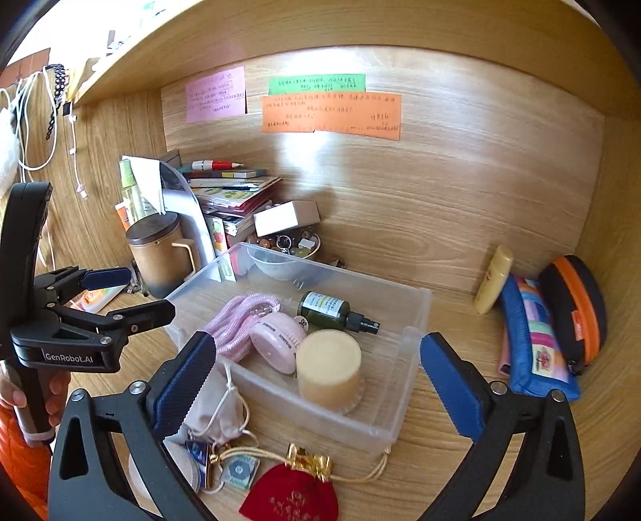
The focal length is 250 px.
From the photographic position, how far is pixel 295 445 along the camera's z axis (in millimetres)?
183

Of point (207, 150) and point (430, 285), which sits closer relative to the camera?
point (430, 285)

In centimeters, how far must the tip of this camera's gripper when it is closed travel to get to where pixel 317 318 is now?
14.4

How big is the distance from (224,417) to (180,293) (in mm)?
152

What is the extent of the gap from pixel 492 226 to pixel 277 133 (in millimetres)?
344

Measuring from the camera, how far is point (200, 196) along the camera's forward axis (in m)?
0.314

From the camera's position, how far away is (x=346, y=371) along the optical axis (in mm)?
176

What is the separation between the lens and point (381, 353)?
26.6cm

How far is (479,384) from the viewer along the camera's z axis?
0.064 meters

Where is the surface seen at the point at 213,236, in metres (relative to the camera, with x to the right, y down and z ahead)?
(-0.150, -0.043, 0.338)

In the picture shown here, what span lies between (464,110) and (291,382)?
0.378 metres

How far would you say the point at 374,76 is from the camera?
24.0 centimetres

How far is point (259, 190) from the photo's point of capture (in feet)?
1.077

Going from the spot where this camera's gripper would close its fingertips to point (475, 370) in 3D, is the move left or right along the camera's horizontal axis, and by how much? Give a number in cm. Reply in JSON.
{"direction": "right", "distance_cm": 5.7}

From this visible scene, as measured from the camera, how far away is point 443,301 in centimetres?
33.4

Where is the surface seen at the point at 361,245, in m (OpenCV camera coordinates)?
(0.072, -0.032, 0.383)

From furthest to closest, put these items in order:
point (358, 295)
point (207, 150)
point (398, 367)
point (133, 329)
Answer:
point (207, 150)
point (358, 295)
point (398, 367)
point (133, 329)

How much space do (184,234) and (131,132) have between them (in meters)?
0.261

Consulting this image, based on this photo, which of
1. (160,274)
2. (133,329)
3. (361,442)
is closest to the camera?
(133,329)

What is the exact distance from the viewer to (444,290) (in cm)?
35.5

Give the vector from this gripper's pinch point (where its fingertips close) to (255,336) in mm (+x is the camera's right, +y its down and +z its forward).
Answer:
(-60, 32, 99)

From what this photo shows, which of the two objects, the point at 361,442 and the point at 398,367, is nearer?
the point at 361,442

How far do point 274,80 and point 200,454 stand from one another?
460 millimetres

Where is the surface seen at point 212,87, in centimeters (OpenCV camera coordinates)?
(-17.9, -30.9, 31.9)

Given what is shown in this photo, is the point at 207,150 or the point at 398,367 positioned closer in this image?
the point at 398,367

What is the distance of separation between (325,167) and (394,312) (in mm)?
223

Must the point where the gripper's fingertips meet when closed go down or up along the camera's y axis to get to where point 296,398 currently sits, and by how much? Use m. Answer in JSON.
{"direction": "down", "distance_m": 0.055}
